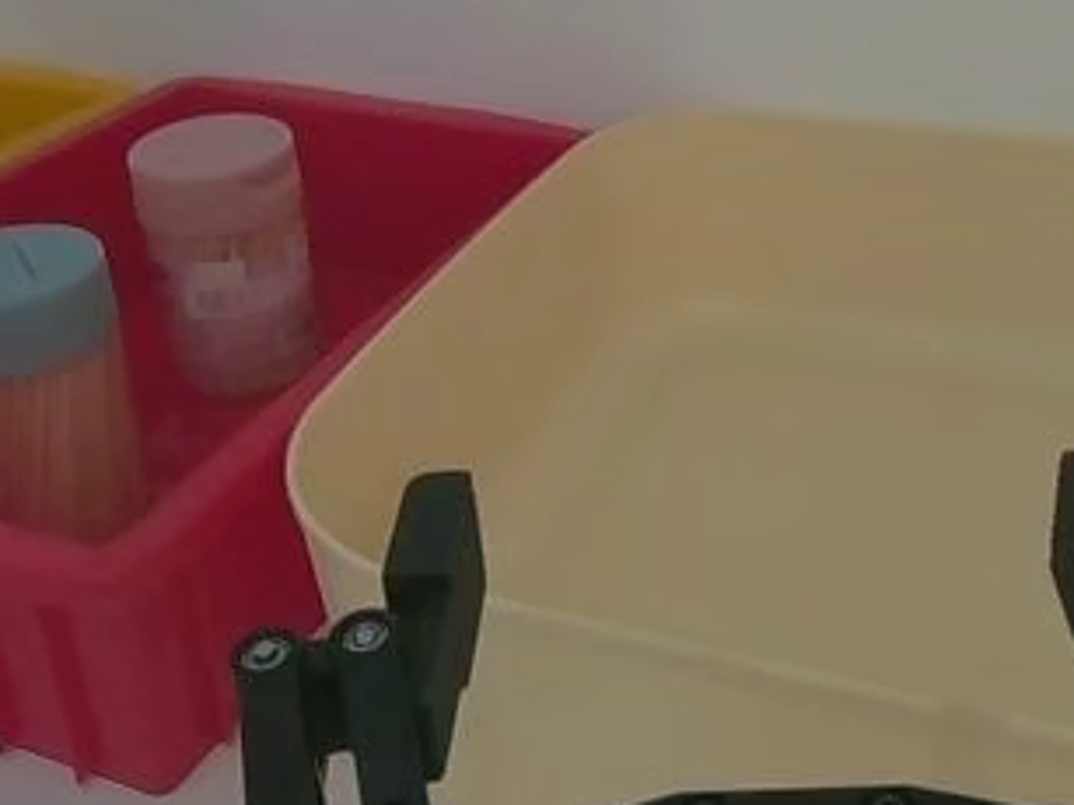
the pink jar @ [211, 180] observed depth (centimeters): 40
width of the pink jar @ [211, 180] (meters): 0.04
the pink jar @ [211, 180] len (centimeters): 9
